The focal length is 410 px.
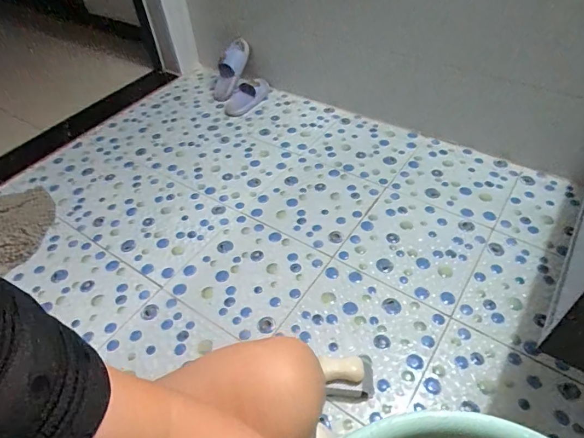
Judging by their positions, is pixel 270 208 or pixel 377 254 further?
pixel 270 208

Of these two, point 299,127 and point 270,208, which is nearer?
point 270,208

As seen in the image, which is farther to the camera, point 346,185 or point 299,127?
point 299,127

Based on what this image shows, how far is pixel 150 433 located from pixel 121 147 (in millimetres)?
1231

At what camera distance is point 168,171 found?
4.256 ft

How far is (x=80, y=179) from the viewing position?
1.256 metres

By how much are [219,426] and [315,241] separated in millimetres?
781

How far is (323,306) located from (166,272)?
396mm

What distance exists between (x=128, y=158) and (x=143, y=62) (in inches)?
16.24

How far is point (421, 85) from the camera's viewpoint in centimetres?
139.1

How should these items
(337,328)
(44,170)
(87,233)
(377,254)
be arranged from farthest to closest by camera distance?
(44,170), (87,233), (377,254), (337,328)

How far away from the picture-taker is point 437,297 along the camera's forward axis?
91.5 centimetres

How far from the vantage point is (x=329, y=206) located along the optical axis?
1138mm

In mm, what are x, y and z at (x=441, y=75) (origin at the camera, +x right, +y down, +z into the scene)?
(479, -456, 1303)

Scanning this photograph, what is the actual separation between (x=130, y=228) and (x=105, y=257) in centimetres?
11.0

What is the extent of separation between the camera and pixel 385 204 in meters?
1.124

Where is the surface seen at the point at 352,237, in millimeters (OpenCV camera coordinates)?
(155, 49, 1049)

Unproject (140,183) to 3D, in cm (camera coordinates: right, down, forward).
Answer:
(-46.7, -10.9, 125.8)

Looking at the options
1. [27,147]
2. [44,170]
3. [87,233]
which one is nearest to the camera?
[87,233]

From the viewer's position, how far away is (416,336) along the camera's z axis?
0.855 m

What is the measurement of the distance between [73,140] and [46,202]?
257mm

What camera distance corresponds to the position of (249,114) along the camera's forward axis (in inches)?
57.99

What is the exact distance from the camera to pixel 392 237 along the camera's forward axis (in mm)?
1033
